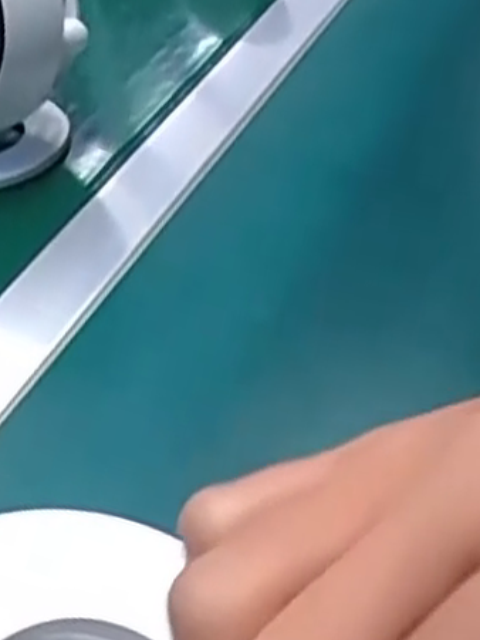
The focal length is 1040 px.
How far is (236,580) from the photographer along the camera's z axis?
13.5cm

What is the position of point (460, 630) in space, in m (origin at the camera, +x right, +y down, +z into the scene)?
(0.026, 0.036, 0.121)

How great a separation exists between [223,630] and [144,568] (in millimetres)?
73

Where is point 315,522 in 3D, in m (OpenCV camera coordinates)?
(0.010, 0.027, 0.141)

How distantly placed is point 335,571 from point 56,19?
403mm

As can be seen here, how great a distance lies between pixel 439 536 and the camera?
0.425ft

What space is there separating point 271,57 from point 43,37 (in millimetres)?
475

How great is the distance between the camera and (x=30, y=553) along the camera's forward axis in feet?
0.64

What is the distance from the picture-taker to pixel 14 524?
19.6 centimetres

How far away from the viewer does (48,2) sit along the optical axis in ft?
1.58

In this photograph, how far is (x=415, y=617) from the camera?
4.93 inches

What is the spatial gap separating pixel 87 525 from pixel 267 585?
0.08 m

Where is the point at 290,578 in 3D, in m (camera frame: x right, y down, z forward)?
(0.007, 0.033, 0.135)

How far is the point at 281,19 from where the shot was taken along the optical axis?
34.56 inches

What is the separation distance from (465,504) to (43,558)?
93mm

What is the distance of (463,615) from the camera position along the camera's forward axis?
0.402 ft

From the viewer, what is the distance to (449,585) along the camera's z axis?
4.95 inches
